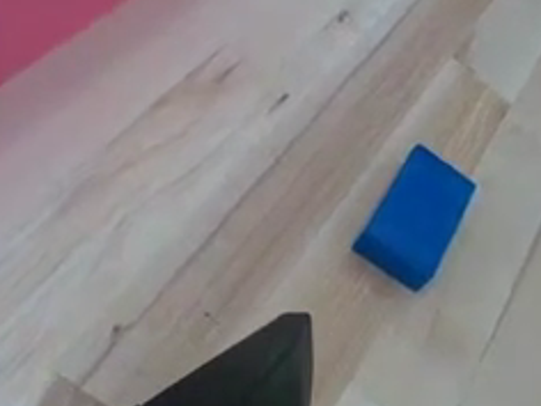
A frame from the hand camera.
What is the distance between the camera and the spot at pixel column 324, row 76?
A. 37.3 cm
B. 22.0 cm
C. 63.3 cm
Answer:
A
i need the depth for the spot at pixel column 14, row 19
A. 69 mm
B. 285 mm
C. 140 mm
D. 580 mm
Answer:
B
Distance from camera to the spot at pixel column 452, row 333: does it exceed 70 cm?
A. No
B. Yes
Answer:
A
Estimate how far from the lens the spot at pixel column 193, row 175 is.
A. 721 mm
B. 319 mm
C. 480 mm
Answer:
B
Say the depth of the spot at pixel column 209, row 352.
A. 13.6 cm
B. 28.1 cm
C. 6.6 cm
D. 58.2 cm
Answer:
B
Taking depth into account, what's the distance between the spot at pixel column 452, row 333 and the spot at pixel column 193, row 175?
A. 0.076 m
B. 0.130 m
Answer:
B
